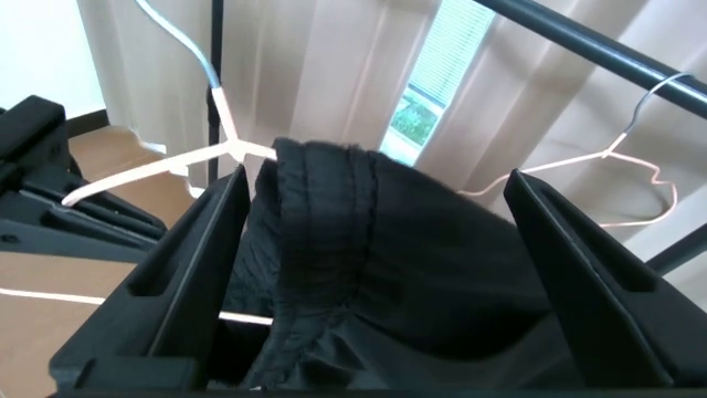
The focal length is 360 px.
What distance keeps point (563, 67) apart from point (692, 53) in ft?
0.448

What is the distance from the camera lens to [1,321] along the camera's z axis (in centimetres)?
105.4

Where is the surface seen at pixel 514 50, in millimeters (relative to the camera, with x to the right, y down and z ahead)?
(253, -235, 540)

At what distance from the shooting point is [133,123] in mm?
1672

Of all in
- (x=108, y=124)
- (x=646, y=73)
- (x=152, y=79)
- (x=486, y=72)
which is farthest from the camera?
(x=108, y=124)

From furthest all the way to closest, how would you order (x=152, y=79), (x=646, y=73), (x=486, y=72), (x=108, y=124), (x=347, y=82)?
(x=108, y=124)
(x=152, y=79)
(x=347, y=82)
(x=486, y=72)
(x=646, y=73)

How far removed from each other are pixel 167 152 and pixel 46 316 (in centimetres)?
79.8

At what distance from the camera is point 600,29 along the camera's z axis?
44.2cm

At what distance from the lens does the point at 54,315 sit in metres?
1.103

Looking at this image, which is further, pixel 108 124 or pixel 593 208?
pixel 108 124

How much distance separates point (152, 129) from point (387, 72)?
1.320 metres

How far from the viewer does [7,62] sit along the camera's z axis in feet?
3.985

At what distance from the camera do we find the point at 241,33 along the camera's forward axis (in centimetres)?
88.4

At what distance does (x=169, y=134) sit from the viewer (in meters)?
1.511

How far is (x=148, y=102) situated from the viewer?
58.09 inches

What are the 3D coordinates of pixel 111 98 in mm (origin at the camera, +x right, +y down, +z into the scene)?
(-1085, -467, 1574)

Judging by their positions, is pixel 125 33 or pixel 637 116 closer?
pixel 637 116

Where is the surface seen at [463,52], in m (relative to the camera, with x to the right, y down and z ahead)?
(0.189, -0.251, 0.588)

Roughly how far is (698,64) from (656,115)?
67 mm

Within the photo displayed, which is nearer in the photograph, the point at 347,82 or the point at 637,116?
the point at 637,116

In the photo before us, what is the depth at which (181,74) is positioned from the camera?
120.6cm

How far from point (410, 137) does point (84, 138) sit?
1.646m

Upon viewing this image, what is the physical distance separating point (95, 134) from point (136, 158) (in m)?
0.252
